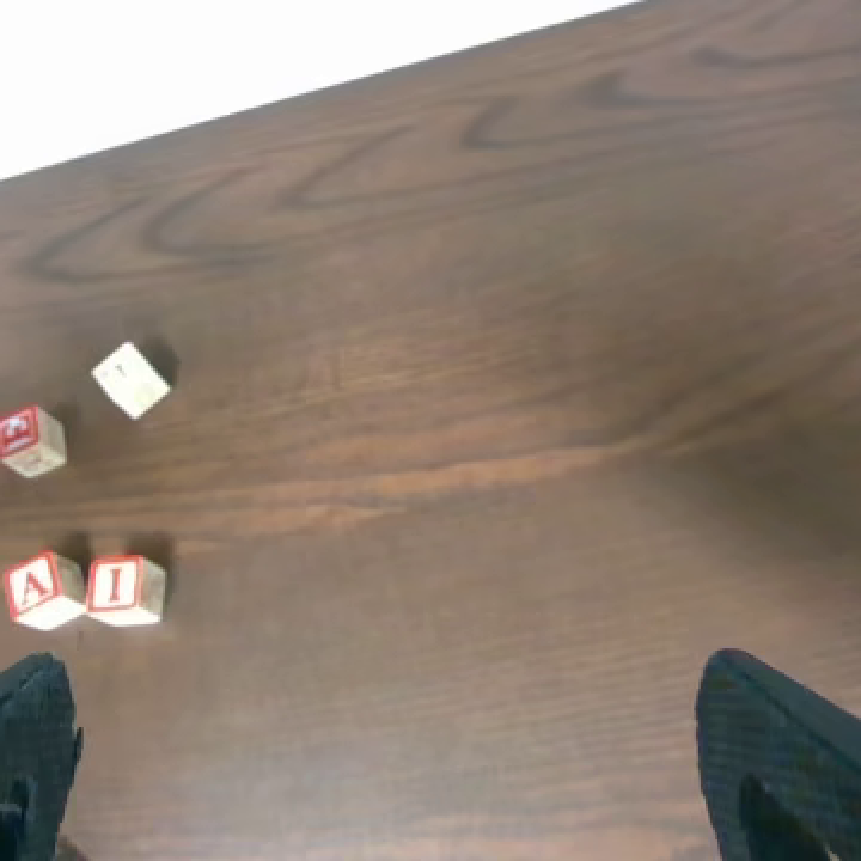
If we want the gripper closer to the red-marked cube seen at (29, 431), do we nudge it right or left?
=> left
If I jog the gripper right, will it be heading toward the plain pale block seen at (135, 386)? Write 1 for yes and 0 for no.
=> 0
